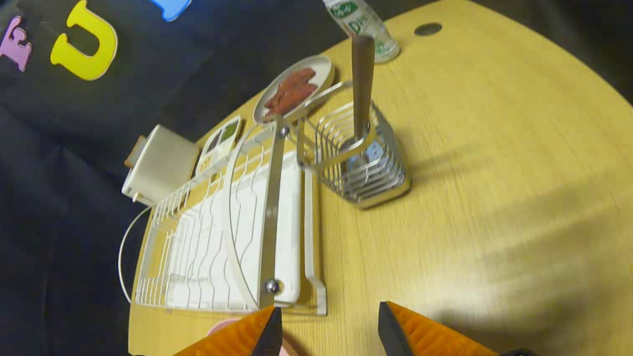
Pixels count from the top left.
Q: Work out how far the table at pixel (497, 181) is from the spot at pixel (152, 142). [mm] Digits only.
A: 738
